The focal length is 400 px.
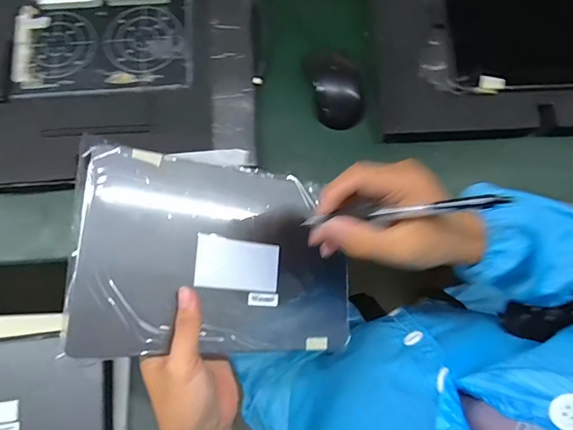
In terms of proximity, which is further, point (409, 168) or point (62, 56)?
point (62, 56)

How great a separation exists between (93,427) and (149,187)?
339 mm

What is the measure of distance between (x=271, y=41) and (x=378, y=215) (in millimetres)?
313

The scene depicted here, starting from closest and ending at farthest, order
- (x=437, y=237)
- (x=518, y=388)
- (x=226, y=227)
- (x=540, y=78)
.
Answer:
(x=518, y=388), (x=437, y=237), (x=226, y=227), (x=540, y=78)

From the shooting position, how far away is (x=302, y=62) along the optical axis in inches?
20.16

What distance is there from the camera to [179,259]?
1.122 feet

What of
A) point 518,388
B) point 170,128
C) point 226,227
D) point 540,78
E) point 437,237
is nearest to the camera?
point 518,388

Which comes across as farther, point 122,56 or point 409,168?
point 122,56

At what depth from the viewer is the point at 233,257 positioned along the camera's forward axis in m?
0.49

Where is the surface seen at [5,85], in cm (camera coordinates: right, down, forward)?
(-32.8, -15.1, 46.8)

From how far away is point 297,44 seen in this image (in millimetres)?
514

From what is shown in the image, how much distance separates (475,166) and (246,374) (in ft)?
1.43

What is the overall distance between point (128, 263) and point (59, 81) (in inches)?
11.08

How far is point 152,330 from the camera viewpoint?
0.32 meters

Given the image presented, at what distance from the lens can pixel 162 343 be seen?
1.070 feet

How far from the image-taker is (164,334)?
0.33 metres

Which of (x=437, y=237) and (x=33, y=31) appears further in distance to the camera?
(x=33, y=31)

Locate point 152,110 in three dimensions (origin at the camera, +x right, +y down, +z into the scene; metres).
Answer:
(-0.157, -0.123, 0.471)

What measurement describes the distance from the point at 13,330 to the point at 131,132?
1.045 feet

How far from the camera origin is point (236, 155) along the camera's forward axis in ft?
1.49

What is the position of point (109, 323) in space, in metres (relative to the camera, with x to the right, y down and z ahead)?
(-0.137, 0.084, 0.310)

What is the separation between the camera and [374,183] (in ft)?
0.96

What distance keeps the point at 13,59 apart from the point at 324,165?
394 mm
